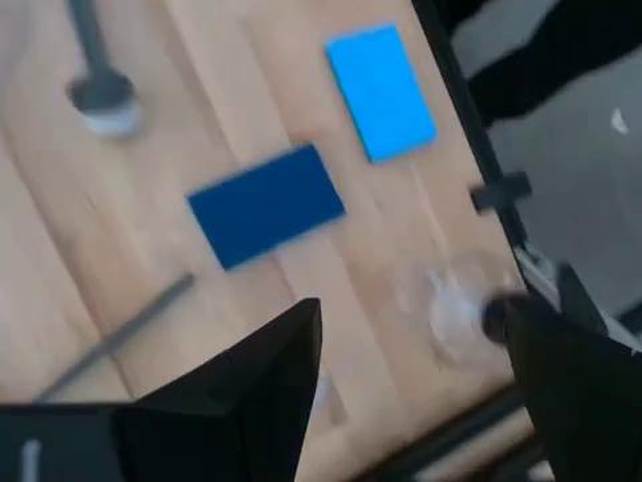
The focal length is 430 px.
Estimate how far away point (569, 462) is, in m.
0.079
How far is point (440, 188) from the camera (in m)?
0.388
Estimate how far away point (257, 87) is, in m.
0.347
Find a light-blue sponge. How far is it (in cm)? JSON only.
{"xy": [381, 91], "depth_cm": 36.1}
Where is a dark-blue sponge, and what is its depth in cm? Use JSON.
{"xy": [268, 202], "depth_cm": 33.4}
